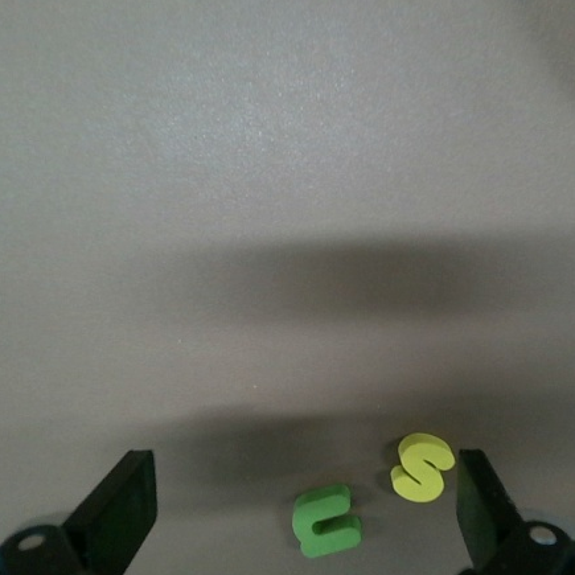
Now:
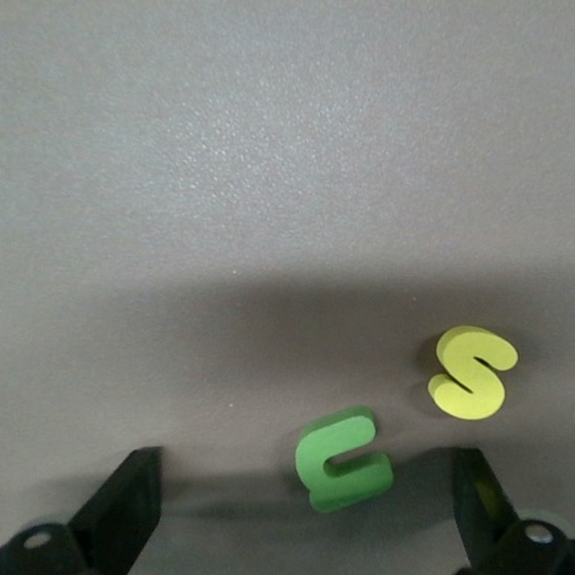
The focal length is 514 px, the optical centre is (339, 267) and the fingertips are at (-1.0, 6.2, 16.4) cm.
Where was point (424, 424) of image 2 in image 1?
[385, 502]
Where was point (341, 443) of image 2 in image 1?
[326, 512]
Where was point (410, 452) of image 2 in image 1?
[374, 519]
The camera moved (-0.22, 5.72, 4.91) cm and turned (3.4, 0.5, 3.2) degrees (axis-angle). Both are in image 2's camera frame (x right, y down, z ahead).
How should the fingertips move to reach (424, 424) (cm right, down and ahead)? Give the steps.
Match in image 1: (385, 502)
Lens distortion: small
Without the rotation = (385, 502) rotated by (-3.4, -0.5, -3.2) degrees = (396, 537)
Parallax in y = 537 - 424 = 113 px
Pixels from centre = 537 - 267 = 270 px
Depth = (focal length · move down - pixels from centre · move ahead) / parallax = (514 · 5.72 - 270 · 4.91) / 113 = (2940.08 - 1325.7) / 113 = 1614.38 / 113 = 14.3 cm
Right of the camera = (x - centre x) · depth / focal length = (424 - 339) · 14.3 / 514 = 2.4 cm
Down from the camera = (y - centre y) · depth / focal length = (424 - 267) · 14.3 / 514 = 4.4 cm
Offset = (right, down, depth) - fingertips = (2.4, 4.4, 14.3) - (-1.0, 6.2, 16.4) = (3.4, -1.8, -2.1) cm
Between the fingers? no
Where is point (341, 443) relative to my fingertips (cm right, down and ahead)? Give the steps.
Match in image 1: (326, 512)
Lens distortion: small
Without the rotation = (326, 512) rotated by (-3.4, -0.5, -3.2) degrees = (336, 551)
Parallax in y = 551 - 443 = 108 px
Pixels from centre = 551 - 267 = 284 px
Depth = (focal length · move down - pixels from centre · move ahead) / parallax = (514 · 5.72 - 284 · 4.91) / 108 = (2940.08 - 1394.44) / 108 = 1545.64 / 108 = 14.3 cm
Right of the camera = (x - centre x) · depth / focal length = (341 - 339) · 14.3 / 514 = 0.1 cm
Down from the camera = (y - centre y) · depth / focal length = (443 - 267) · 14.3 / 514 = 4.9 cm
Offset = (right, down, depth) - fingertips = (0.1, 4.9, 14.3) - (-1.0, 6.2, 16.4) = (1.1, -1.3, -2.1) cm
Between the fingers? maybe
